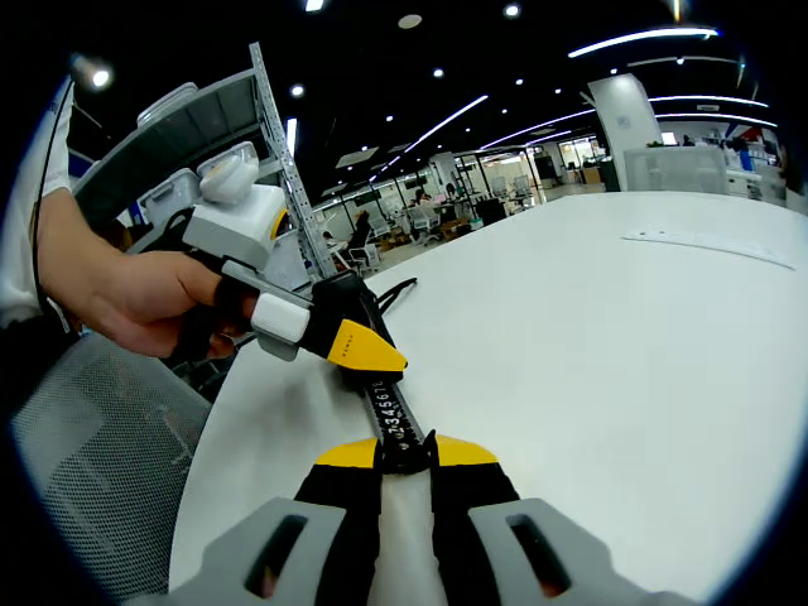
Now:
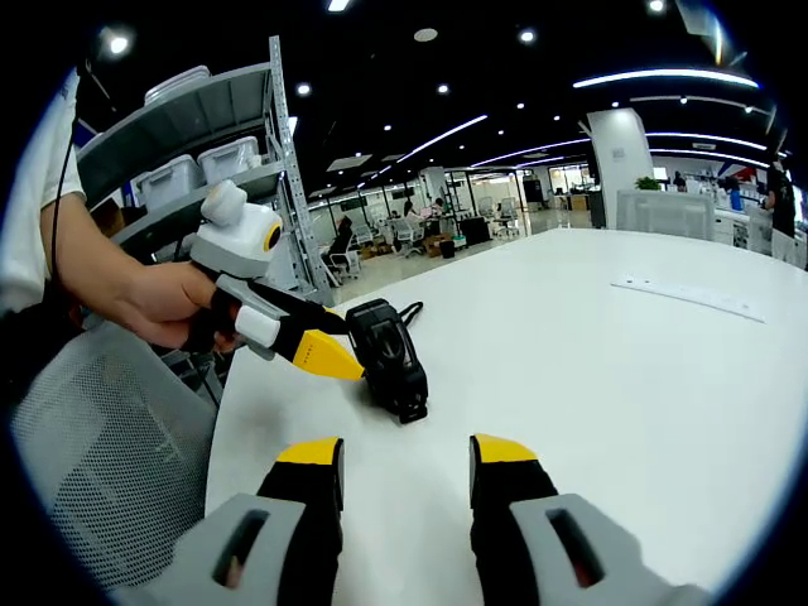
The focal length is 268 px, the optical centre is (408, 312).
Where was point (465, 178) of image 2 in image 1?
[476, 161]
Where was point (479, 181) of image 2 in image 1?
[490, 162]
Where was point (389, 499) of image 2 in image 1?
hidden
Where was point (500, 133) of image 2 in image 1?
[504, 112]
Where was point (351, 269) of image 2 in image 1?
[371, 262]
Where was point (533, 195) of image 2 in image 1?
[546, 171]
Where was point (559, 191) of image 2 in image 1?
[572, 165]
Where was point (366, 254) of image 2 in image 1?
[385, 246]
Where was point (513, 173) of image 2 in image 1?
[523, 152]
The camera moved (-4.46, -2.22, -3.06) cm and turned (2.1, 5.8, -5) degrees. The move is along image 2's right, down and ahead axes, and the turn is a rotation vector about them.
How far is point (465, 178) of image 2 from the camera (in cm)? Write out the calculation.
In image 1: (476, 161)
Lens distortion: too large to triangulate
Depth ≈ 489.3 cm
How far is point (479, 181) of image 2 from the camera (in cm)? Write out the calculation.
In image 1: (490, 162)
Lens distortion: too large to triangulate
Depth ≈ 486.8 cm
